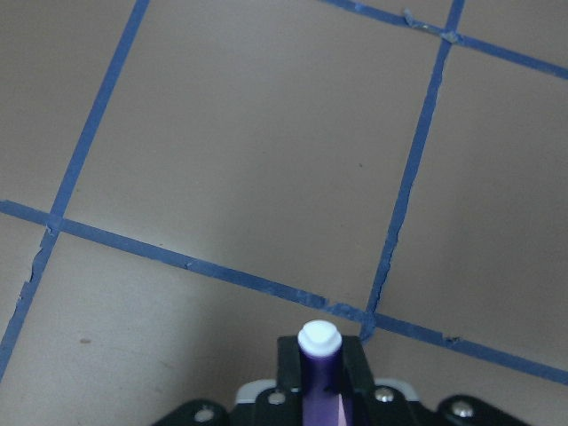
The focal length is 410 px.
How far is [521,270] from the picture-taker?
31.3 centimetres

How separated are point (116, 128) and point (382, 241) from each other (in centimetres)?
22.1

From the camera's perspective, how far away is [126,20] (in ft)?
1.080

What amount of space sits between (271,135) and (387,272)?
137 mm

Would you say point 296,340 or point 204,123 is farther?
point 204,123

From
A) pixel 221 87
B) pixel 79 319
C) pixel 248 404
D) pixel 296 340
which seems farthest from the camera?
pixel 221 87

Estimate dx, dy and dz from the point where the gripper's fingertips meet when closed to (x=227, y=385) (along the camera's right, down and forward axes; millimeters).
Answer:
(-54, 64, 132)

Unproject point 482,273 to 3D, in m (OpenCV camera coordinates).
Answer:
(0.148, 0.045, 0.312)

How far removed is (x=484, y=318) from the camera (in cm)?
30.7

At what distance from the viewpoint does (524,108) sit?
13.11 inches

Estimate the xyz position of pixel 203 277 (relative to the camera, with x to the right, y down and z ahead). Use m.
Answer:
(-0.061, 0.046, 0.302)

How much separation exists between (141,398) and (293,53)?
0.283 metres

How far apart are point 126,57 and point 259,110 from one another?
0.372 feet

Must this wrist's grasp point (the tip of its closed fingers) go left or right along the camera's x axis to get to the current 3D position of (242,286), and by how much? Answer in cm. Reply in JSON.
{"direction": "left", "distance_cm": 4.5}

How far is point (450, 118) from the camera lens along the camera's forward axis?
0.329 m

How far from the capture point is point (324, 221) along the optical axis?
0.312 metres

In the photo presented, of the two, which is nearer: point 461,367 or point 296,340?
point 296,340

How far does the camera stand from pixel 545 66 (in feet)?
1.114

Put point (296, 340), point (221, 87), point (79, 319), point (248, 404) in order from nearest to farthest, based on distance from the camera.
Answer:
point (248, 404) < point (296, 340) < point (79, 319) < point (221, 87)

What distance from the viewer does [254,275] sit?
304 mm

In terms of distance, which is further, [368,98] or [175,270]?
[368,98]

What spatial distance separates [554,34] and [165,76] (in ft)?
1.062

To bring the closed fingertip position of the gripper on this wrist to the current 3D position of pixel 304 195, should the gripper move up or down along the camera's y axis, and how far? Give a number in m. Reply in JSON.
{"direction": "up", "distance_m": 0.072}

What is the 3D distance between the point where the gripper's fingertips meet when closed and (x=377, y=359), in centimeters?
15.6

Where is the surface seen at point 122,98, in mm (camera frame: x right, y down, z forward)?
(-128, -91, 319)

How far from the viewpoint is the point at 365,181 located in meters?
0.318

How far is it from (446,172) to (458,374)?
152 mm
